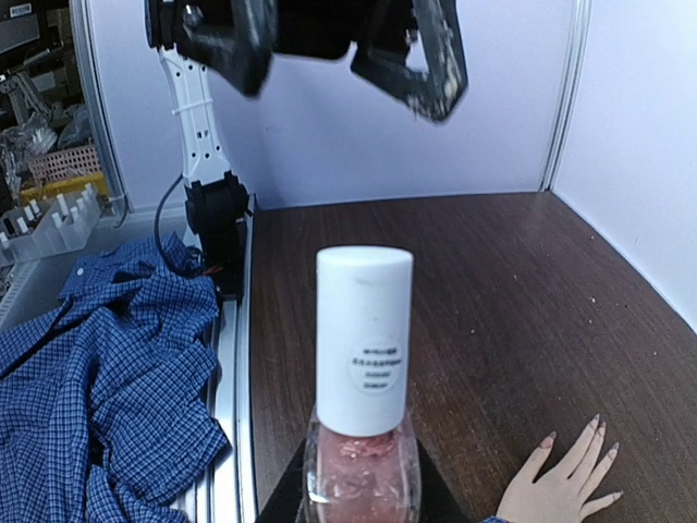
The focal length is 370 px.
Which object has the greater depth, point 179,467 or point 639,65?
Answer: point 639,65
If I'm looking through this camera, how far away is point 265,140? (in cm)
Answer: 68.1
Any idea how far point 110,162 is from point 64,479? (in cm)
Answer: 60.3
